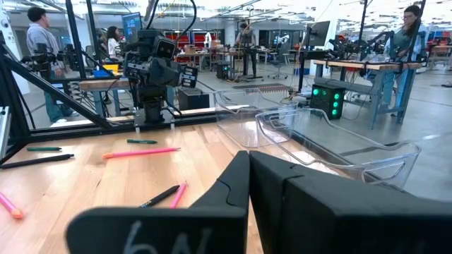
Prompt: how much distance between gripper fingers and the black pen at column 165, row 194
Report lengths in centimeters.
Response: 33.7cm

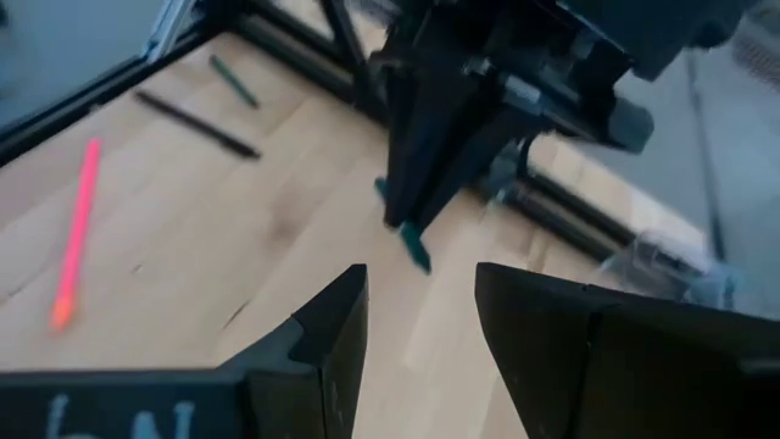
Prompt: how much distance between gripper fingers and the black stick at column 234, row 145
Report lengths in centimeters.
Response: 36.2cm

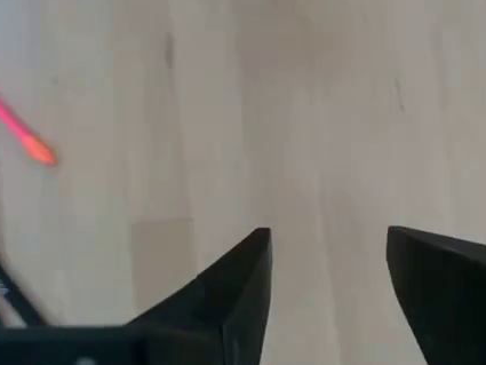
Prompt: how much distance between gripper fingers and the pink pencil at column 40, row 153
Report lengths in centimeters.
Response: 25.6cm

